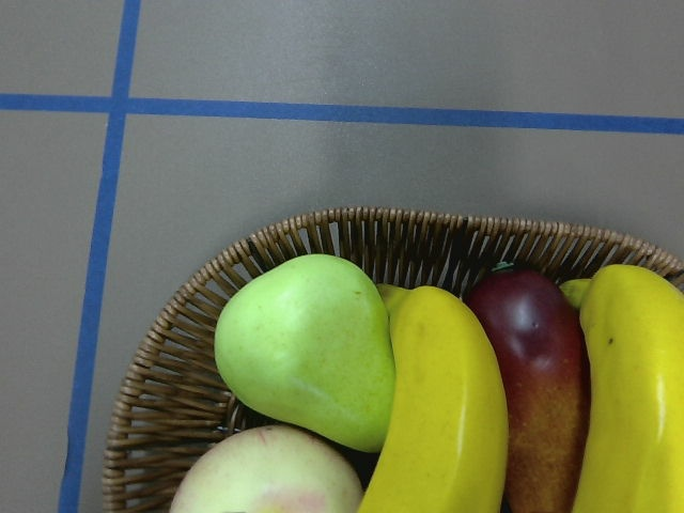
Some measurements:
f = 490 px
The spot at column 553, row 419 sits 17.8 centimeters from the camera.
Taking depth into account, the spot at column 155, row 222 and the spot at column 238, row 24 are 12.8 centimeters apart.
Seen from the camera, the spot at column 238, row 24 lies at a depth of 29.3 centimeters.
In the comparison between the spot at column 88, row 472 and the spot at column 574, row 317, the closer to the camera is the spot at column 574, row 317.
